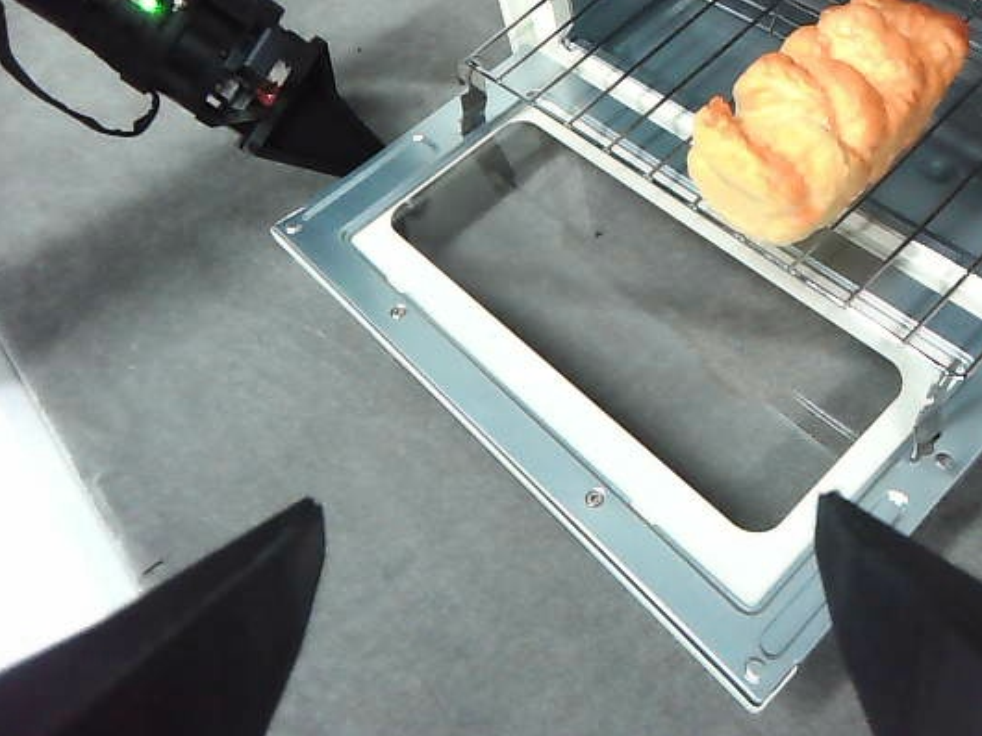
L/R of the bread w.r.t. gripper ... right
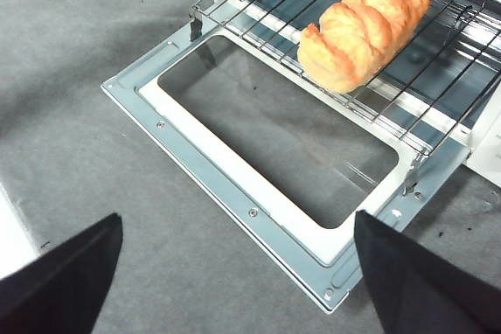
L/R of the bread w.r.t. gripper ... right
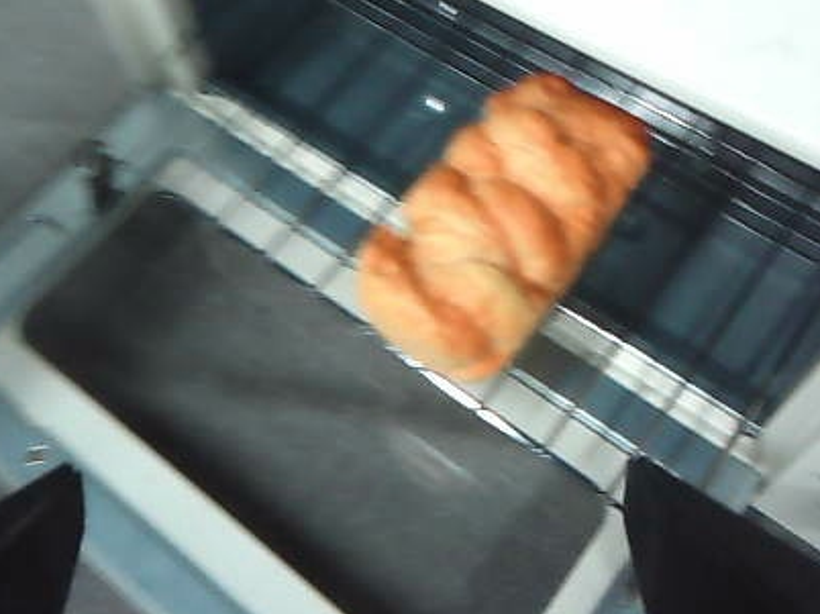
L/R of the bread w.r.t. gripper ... right
